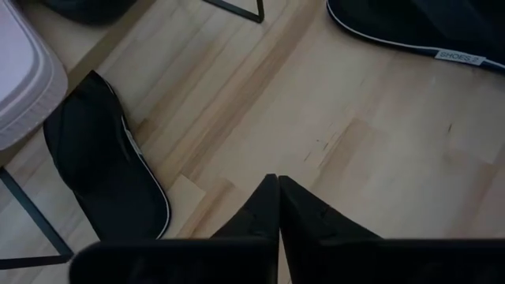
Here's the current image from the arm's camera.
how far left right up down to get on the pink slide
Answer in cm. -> Approximately 14.6 cm to the left and 4.5 cm up.
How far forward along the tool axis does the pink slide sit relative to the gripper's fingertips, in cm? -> Estimated 6.4 cm.
